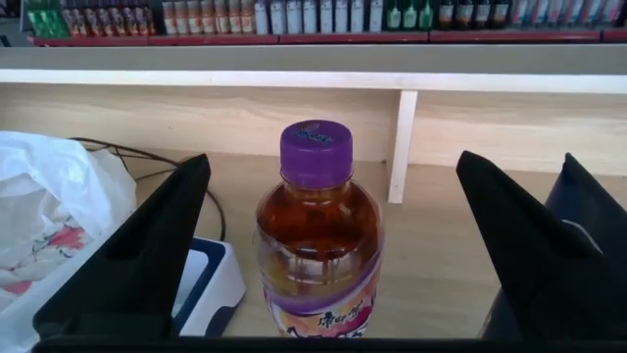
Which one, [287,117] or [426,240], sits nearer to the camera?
[426,240]

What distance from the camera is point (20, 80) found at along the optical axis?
436 millimetres

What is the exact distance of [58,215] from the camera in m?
0.427

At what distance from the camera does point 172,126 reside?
560 millimetres

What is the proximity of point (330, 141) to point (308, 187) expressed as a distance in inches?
0.71

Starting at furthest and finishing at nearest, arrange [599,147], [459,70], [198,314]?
1. [599,147]
2. [459,70]
3. [198,314]

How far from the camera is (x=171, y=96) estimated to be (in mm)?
526

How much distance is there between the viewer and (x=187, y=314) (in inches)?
9.42

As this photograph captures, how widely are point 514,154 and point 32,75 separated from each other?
2.217 feet

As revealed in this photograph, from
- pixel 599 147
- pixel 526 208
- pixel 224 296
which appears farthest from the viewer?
pixel 599 147

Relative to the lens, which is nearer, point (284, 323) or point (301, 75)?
point (284, 323)

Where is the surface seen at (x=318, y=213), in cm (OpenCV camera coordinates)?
(0.3, 1.3, 11.9)

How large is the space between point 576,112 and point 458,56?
188 millimetres

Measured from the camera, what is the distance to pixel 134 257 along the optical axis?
0.078m

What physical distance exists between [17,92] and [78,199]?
1.122ft

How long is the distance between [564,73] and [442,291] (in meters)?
0.243

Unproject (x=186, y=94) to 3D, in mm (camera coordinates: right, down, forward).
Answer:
(-200, -134, 518)

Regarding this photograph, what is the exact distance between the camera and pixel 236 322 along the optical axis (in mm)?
301

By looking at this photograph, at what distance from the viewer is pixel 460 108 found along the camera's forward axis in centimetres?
45.1

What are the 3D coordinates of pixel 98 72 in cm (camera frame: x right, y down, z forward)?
(-26.7, -13.3, 40.3)

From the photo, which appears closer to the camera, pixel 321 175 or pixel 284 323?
pixel 321 175

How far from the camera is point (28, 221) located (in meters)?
0.425

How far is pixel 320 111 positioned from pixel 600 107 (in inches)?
14.10
